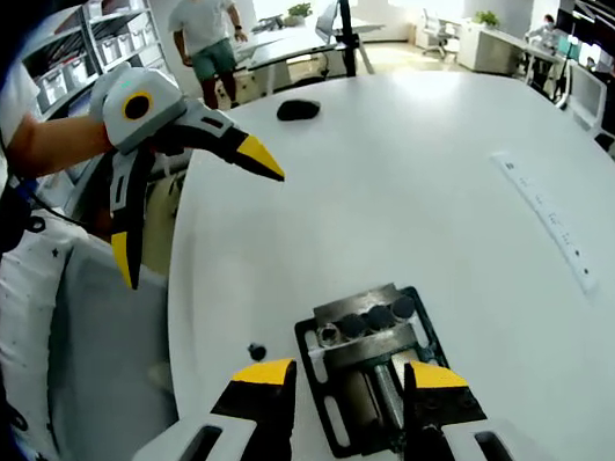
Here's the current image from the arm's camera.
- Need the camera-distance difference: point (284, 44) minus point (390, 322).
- 19.3 inches
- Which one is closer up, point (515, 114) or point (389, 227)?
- point (389, 227)
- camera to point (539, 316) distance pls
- 7.2 inches
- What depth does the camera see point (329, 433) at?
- 6.9 inches
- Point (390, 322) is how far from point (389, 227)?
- 5.8 inches
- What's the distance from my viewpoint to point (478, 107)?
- 17.8 inches
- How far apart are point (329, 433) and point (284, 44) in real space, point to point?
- 38.4 inches
